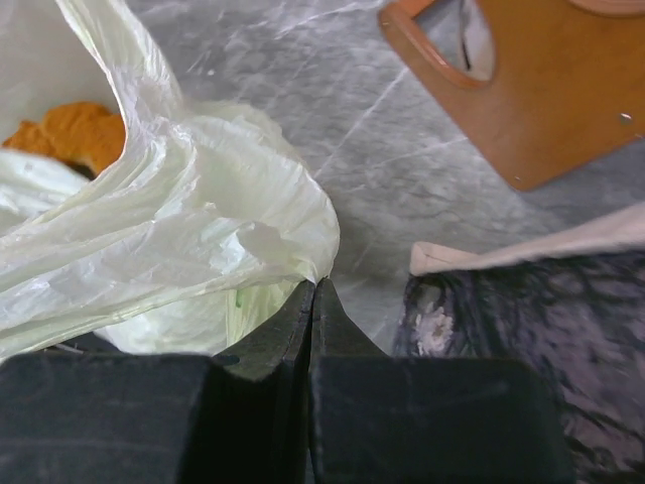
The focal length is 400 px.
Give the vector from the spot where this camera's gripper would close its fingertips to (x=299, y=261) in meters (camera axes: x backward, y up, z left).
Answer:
(-0.002, 0.010, 0.006)

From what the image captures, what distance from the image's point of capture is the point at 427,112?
1.129 feet

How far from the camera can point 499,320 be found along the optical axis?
217mm

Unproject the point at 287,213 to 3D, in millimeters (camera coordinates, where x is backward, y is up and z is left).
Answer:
(-171, 12, 18)

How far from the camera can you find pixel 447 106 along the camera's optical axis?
1.086ft

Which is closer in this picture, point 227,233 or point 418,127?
point 227,233

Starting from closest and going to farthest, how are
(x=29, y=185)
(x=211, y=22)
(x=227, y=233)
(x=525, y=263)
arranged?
(x=227, y=233) < (x=525, y=263) < (x=29, y=185) < (x=211, y=22)

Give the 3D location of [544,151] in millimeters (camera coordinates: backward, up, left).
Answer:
(-253, 57, -138)

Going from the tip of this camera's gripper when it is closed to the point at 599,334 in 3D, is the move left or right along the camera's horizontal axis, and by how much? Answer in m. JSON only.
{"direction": "right", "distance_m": 0.103}

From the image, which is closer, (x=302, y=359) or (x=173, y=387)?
(x=173, y=387)

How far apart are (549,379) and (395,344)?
6.11 inches

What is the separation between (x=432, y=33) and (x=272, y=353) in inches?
13.75

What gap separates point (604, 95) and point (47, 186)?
0.367 metres

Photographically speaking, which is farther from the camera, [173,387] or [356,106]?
[356,106]

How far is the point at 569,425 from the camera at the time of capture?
0.162 m

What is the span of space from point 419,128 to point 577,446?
261 mm

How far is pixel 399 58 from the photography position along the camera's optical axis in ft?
1.146

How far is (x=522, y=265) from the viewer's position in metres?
0.176

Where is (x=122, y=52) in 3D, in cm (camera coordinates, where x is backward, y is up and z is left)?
(-19.3, 9.2, 10.2)

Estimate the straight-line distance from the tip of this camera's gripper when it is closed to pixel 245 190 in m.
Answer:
0.057

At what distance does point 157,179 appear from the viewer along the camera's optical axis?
16.7cm

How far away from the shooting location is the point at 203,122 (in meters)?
0.178

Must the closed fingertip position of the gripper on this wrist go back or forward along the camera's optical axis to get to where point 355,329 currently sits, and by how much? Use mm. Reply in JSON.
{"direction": "back", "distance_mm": 53}

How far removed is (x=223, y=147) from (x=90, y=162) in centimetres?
20.5

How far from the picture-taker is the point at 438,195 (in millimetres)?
339

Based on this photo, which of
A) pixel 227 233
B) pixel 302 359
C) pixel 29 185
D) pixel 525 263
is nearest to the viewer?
pixel 302 359
